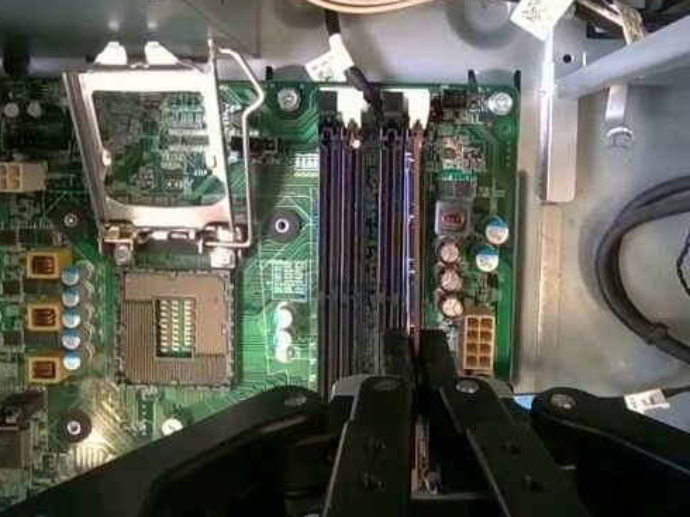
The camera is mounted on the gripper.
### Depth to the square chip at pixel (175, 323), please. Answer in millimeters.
194 mm.

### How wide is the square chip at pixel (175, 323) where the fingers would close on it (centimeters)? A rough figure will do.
4 cm.

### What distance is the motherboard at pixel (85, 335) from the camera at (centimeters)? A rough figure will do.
19 cm.

